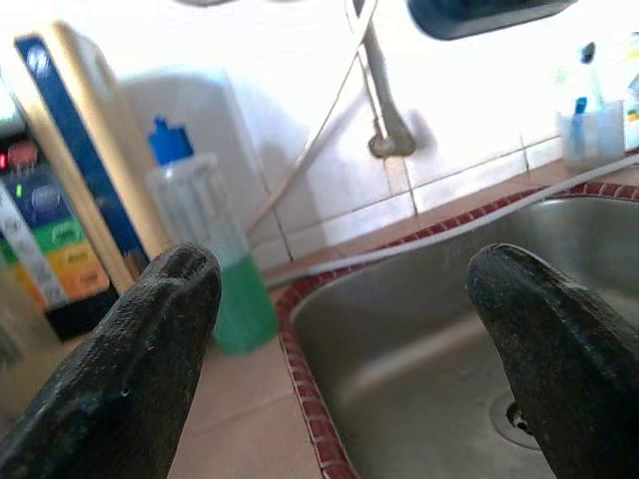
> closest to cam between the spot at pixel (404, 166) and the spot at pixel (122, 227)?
the spot at pixel (122, 227)
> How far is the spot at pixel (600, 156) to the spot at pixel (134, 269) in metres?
0.564 m
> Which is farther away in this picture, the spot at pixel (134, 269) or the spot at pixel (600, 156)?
the spot at pixel (600, 156)
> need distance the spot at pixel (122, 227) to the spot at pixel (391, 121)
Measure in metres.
0.322 m
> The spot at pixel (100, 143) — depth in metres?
0.300 m
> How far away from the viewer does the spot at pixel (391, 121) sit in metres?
0.483 m
